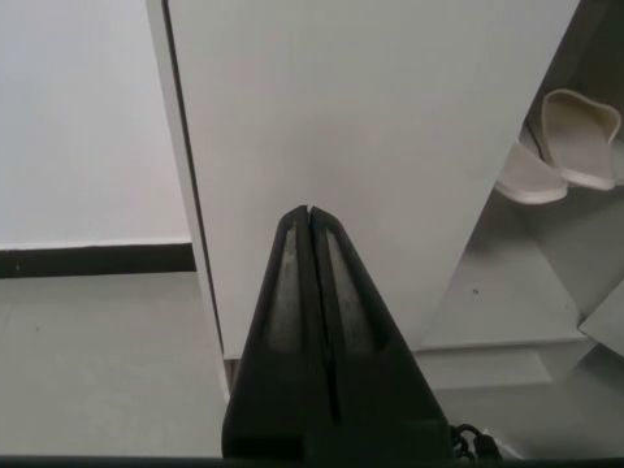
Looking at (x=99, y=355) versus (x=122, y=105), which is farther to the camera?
(x=99, y=355)

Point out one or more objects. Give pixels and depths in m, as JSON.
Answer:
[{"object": "floor", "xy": [29, 351], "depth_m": 0.726}]

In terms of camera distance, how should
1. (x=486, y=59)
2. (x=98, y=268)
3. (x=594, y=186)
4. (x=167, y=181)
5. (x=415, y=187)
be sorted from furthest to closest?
1. (x=98, y=268)
2. (x=167, y=181)
3. (x=594, y=186)
4. (x=415, y=187)
5. (x=486, y=59)

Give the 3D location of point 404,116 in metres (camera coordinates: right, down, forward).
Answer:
(0.071, -0.091, 0.340)

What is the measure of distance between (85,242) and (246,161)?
1.961ft

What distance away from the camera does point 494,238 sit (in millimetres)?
787

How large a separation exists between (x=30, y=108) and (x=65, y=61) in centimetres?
10.1

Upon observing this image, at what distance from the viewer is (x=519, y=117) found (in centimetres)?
35.5

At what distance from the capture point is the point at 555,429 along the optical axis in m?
0.726

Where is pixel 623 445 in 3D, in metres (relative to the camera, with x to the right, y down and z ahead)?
(0.494, 0.337, 0.720)

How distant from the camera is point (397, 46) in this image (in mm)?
300

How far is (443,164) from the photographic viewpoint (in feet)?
1.241

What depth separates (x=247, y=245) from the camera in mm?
417

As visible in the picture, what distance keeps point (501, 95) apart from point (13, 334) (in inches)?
34.06

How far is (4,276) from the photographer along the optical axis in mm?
817

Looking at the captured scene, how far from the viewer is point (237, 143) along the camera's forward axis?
33.3 centimetres

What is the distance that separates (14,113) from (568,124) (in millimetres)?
778

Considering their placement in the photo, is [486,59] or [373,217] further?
[373,217]
